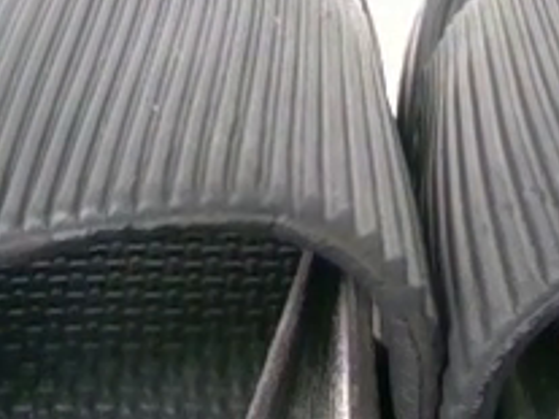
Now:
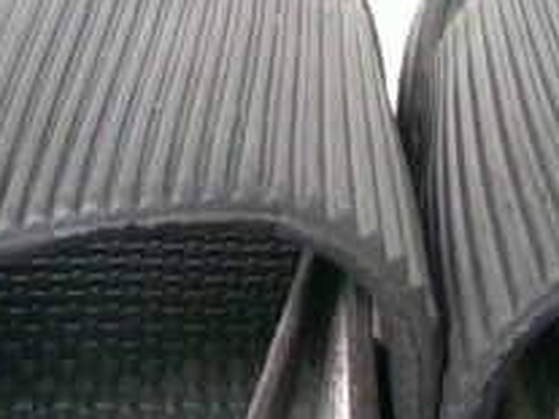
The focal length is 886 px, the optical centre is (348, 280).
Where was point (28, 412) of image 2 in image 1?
moved
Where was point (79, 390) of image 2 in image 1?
moved
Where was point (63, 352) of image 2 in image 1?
moved
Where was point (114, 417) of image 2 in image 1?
moved
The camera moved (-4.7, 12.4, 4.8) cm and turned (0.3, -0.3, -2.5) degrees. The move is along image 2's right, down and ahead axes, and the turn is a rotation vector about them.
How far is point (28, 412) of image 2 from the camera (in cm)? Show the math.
In image 1: it moved, so can't triangulate
Estimated depth ≈ 11.5 cm
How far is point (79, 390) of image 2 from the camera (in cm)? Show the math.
In image 1: it moved, so can't triangulate
Estimated depth ≈ 11.7 cm
